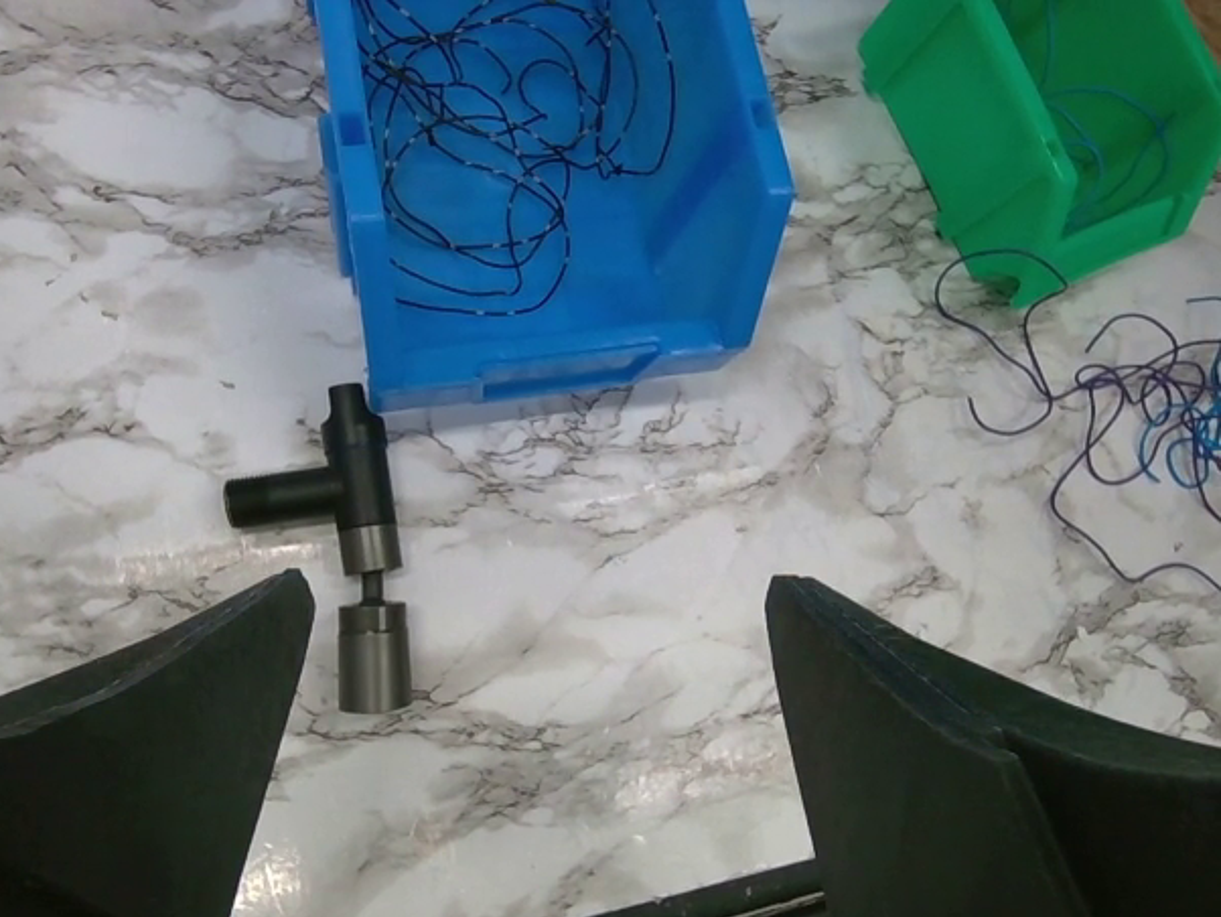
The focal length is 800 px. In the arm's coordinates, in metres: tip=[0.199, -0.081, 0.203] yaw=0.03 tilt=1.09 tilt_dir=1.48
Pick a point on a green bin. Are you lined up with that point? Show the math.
Green bin: pixel (1007, 76)
Going straight down, the gripper lands at: (459, 632)
Error right in the picture ≈ 0.229 m
Error up in the picture ≈ 0.243 m
Picture right, in the arm's axes = (cos(yaw), sin(yaw)) = (cos(0.03), sin(0.03)) = (1.000, 0.030)
Picture up, in the arm's axes = (-sin(yaw), cos(yaw)) = (-0.030, 1.000)
Move = error right × picture right + error up × picture up = 0.229 × (1.000, 0.030) + 0.243 × (-0.030, 1.000) = (0.222, 0.250) m
New position = tip + move = (0.199, -0.081) + (0.222, 0.250) = (0.421, 0.169) m
Distance to move = √(0.222² + 0.250²) = 0.334 m
Lined up (within 0.02 m)? 0.334 ≥ 0.02, so no
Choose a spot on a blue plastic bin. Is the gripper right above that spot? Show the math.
Blue plastic bin: pixel (660, 262)
Going straight down, the gripper lands at: (459, 632)
Error right in the picture ≈ 0.086 m
Error up in the picture ≈ 0.167 m
Picture right, in the arm's axes = (cos(yaw), sin(yaw)) = (cos(0.03), sin(0.03)) = (1.000, 0.030)
Picture up, in the arm's axes = (-sin(yaw), cos(yaw)) = (-0.030, 1.000)
Move = error right × picture right + error up × picture up = 0.086 × (1.000, 0.030) + 0.167 × (-0.030, 1.000) = (0.081, 0.170) m
New position = tip + move = (0.199, -0.081) + (0.081, 0.170) = (0.280, 0.089) m
Distance to move = √(0.081² + 0.170²) = 0.188 m
Lined up (within 0.02 m)? 0.188 ≥ 0.02, so no
